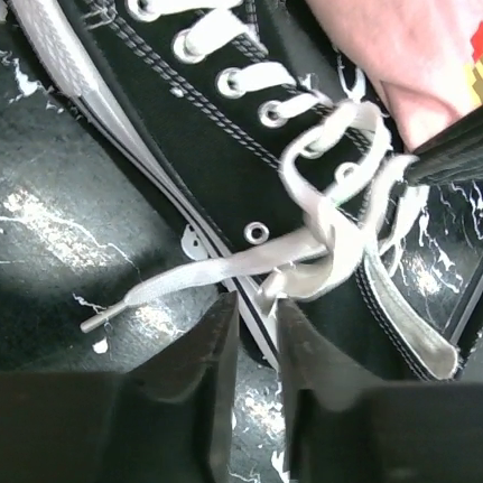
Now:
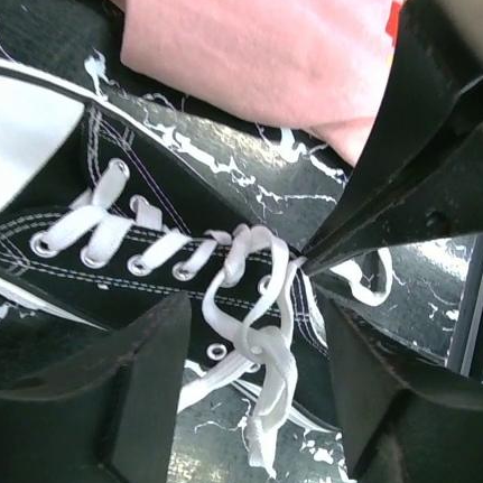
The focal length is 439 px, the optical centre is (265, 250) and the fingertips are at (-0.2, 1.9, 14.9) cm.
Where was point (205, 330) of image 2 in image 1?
[257, 200]
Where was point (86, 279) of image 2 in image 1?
[163, 74]
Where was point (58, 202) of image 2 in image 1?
out of view
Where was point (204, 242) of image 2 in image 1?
[305, 93]
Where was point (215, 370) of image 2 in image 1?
[244, 254]
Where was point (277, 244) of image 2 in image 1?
[380, 132]
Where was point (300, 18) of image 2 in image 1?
out of view
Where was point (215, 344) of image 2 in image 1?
[258, 224]
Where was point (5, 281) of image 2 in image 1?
[70, 32]
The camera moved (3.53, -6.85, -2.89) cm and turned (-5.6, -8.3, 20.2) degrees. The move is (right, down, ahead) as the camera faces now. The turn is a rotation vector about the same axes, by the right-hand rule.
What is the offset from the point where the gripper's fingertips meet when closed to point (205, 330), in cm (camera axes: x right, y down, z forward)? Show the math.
Match in image 1: (257, 200)
Lens distortion: small
With the camera's turn undone = (257, 200) rotated by (5.6, 8.3, -20.2) degrees = (295, 151)
Shift in y = 151 - 330 = -179 px
Pixels from centre = 151 - 250 = -99 px
Depth = (focal length × move down - pixels from centre × move ahead) / shift = (439 × (-6.85) - (-99) × (-2.89)) / (-179) = (-3007.15 - 286.11) / (-179) = -3293.26 / (-179) = 18.4 cm
Right of the camera = (x - centre x) × depth / focal length = (205 - 265) × 18.4 / 439 = -2.5 cm
Down from the camera = (y - centre y) × depth / focal length = (330 - 250) × 18.4 / 439 = 3.4 cm
Offset = (right, down, depth) - fingertips = (-2.5, 3.4, 18.4) - (-0.2, 1.9, 14.9) = (-2.3, 1.5, 3.5) cm
Would the fingertips close on that exact spot? no
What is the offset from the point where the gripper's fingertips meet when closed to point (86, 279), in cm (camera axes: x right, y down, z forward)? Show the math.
Match in image 1: (163, 74)
Lens distortion: small
With the camera's turn undone = (163, 74) rotated by (5.6, 8.3, -20.2) degrees = (162, 66)
Shift in y = 66 - 279 = -213 px
Pixels from centre = 66 - 250 = -184 px
Depth = (focal length × move down - pixels from centre × move ahead) / shift = (439 × (-6.85) - (-184) × (-2.89)) / (-213) = (-3007.15 - 531.76) / (-213) = -3538.91 / (-213) = 16.6 cm
Right of the camera = (x - centre x) × depth / focal length = (86 - 265) × 16.6 / 439 = -6.8 cm
Down from the camera = (y - centre y) × depth / focal length = (279 - 250) × 16.6 / 439 = 1.1 cm
Offset = (right, down, depth) - fingertips = (-6.8, 1.1, 16.6) - (-0.2, 1.9, 14.9) = (-6.6, -0.8, 1.7) cm
Would the fingertips close on that exact spot? no
